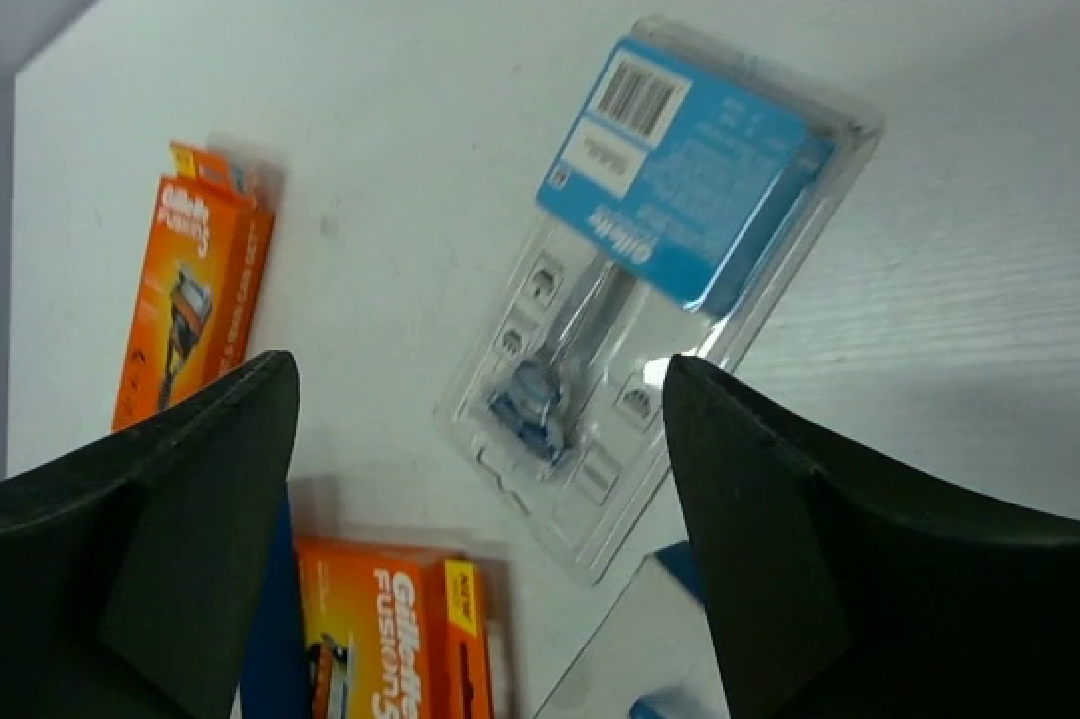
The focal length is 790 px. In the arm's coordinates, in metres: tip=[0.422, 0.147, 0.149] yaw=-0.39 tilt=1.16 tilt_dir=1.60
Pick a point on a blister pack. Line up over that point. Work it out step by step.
Blister pack: pixel (666, 283)
Going straight down, the gripper lands at: (773, 359)
Offset right in the picture ~ -0.025 m
Offset up in the picture ~ 0.024 m
Picture right, in the arm's axes = (cos(yaw), sin(yaw)) = (cos(-0.39), sin(-0.39)) = (0.925, -0.380)
Picture up, in the arm's axes = (-sin(yaw), cos(yaw)) = (0.380, 0.925)
Move = offset right * picture right + offset up * picture up = -0.025 * (0.925, -0.380) + 0.024 * (0.380, 0.925) = (-0.014, 0.032) m
New position = tip + move = (0.422, 0.147) + (-0.014, 0.032) = (0.408, 0.179) m
Distance to move = sqrt((-0.014)**2 + 0.032**2) = 0.035 m
Lined up before the move (within 0.02 m)? 0.035 >= 0.02, so no
